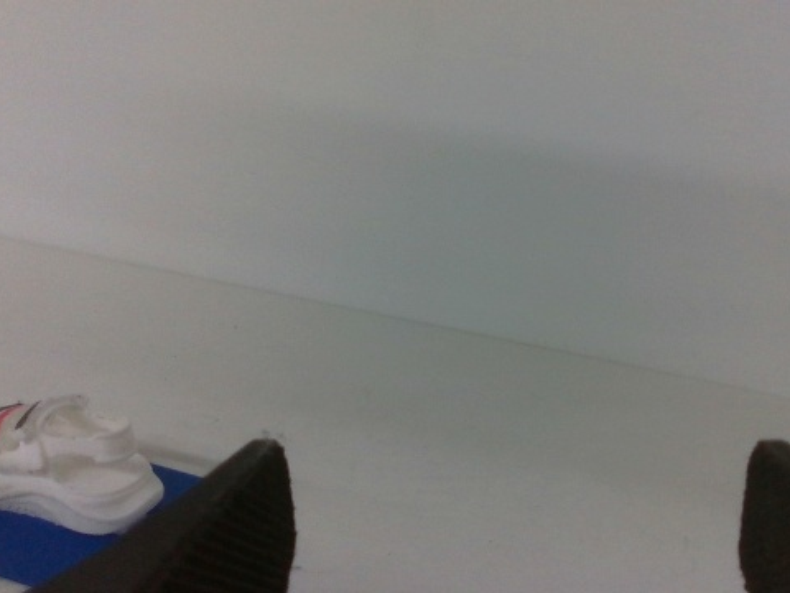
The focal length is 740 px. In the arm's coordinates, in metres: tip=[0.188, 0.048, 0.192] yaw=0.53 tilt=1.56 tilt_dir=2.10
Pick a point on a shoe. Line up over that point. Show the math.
Shoe: pixel (51, 460)
Where the gripper would land: below the image
Gap right in the image ≈ -0.199 m
Gap up in the image ≈ 0.223 m
Image right, in the arm's axes = (cos(yaw), sin(yaw)) = (cos(0.53), sin(0.53)) = (0.863, 0.506)
Image up, in the arm's axes = (-sin(yaw), cos(yaw)) = (-0.506, 0.863)
Move = gap right × image right + gap up × image up = -0.199 × (0.863, 0.506) + 0.223 × (-0.506, 0.863) = (-0.285, 0.092) m
Goal = tip + move = (0.188, 0.048) + (-0.285, 0.092) = (-0.097, 0.140) m
Length of the move = √((-0.285)² + 0.092²) = 0.299 m
Lined up before the move (within 0.02 m)? 0.299 ≥ 0.02, so no
